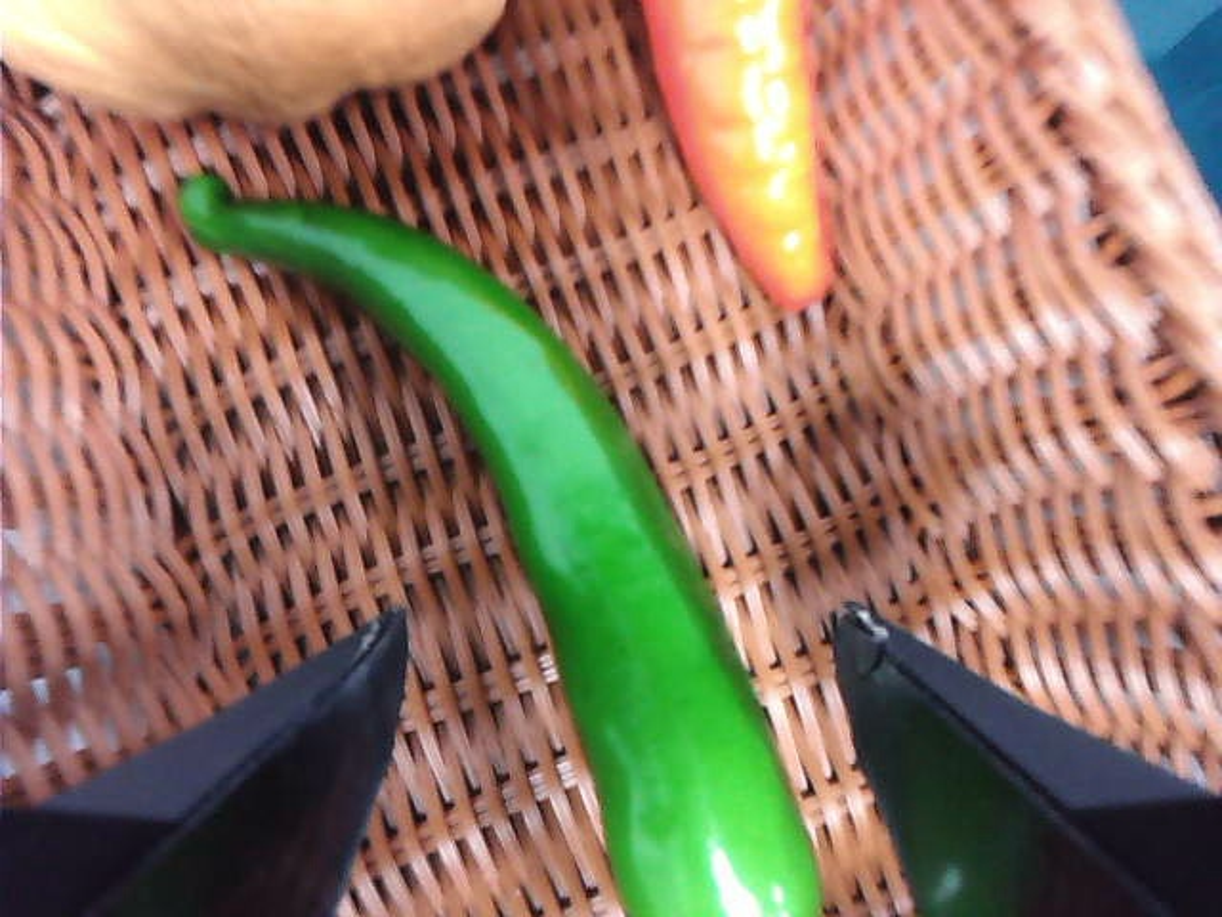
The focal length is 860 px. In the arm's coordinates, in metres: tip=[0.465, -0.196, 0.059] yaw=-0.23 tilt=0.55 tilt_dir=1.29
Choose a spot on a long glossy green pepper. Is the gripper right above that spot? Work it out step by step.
Long glossy green pepper: pixel (594, 554)
Spot straight below the gripper: (624, 635)
Gap right in the image: about -0.004 m
Gap up in the image: about 0.012 m
Image right, in the arm's axes = (cos(yaw), sin(yaw)) = (cos(-0.23), sin(-0.23)) = (0.974, -0.228)
Image up, in the arm's axes = (-sin(yaw), cos(yaw)) = (0.228, 0.974)
Move = gap right * image right + gap up * image up = -0.004 * (0.974, -0.228) + 0.012 * (0.228, 0.974) = (-0.001, 0.013) m
Goal = tip + move = (0.465, -0.196) + (-0.001, 0.013) = (0.464, -0.183) m
Distance to move = sqrt((-0.001)^2 + 0.013^2) = 0.013 m
Lined up (within 0.02 m)? 0.013 < 0.02, so yes
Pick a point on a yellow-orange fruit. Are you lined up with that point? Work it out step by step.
Yellow-orange fruit: pixel (251, 46)
Spot straight below the gripper: (624, 635)
Gap right in the image: about -0.059 m
Gap up in the image: about 0.095 m
Image right, in the arm's axes = (cos(yaw), sin(yaw)) = (cos(-0.23), sin(-0.23)) = (0.974, -0.228)
Image up, in the arm's axes = (-sin(yaw), cos(yaw)) = (0.228, 0.974)
Move = gap right * image right + gap up * image up = -0.059 * (0.974, -0.228) + 0.095 * (0.228, 0.974) = (-0.036, 0.106) m
Goal = tip + move = (0.465, -0.196) + (-0.036, 0.106) = (0.429, -0.090) m
Distance to move = sqrt((-0.036)^2 + 0.106^2) = 0.112 m
Lined up (within 0.02 m)? 0.112 >= 0.02, so no
